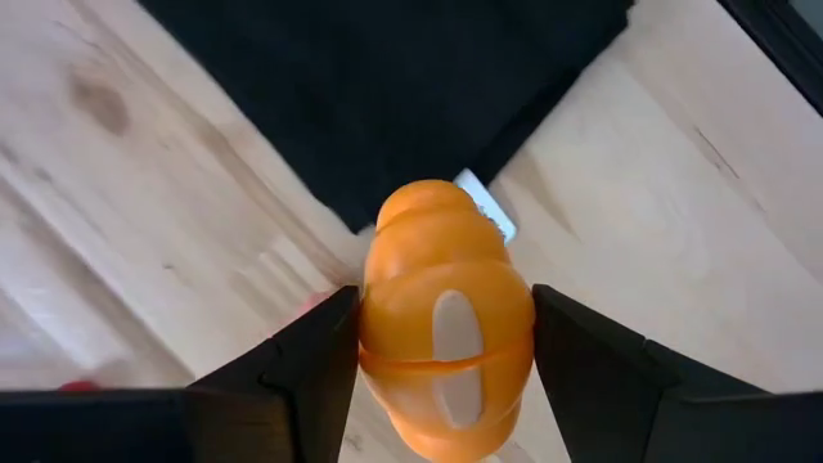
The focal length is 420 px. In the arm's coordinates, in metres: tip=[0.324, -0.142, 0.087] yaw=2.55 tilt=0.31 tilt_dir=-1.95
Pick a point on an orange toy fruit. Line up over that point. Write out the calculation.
Orange toy fruit: pixel (446, 315)
Spot straight below the gripper: (452, 307)
Offset right in the image ≈ -0.002 m
Offset up in the image ≈ 0.003 m
Image right, in the arm's axes = (cos(yaw), sin(yaw)) = (cos(2.55), sin(2.55)) = (-0.830, 0.558)
Image up, in the arm's axes = (-sin(yaw), cos(yaw)) = (-0.558, -0.830)
Move = offset right * image right + offset up * image up = -0.002 * (-0.830, 0.558) + 0.003 * (-0.558, -0.830) = (0.000, -0.004) m
New position = tip + move = (0.324, -0.142) + (0.000, -0.004) = (0.324, -0.146) m
Distance to move = sqrt(0.000^2 + (-0.004)^2) = 0.004 m
Already lined up (within 0.02 m)? 0.004 < 0.02, so yes
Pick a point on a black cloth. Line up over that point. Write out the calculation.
Black cloth: pixel (395, 90)
Spot straight below the gripper: (452, 307)
Offset right in the image ≈ -0.025 m
Offset up in the image ≈ 0.084 m
Image right, in the arm's axes = (cos(yaw), sin(yaw)) = (cos(2.55), sin(2.55)) = (-0.830, 0.558)
Image up, in the arm's axes = (-sin(yaw), cos(yaw)) = (-0.558, -0.830)
Move = offset right * image right + offset up * image up = -0.025 * (-0.830, 0.558) + 0.084 * (-0.558, -0.830) = (-0.026, -0.084) m
New position = tip + move = (0.324, -0.142) + (-0.026, -0.084) = (0.298, -0.226) m
Distance to move = sqrt((-0.026)^2 + (-0.084)^2) = 0.088 m
Already lined up (within 0.02 m)? 0.088 >= 0.02, so no
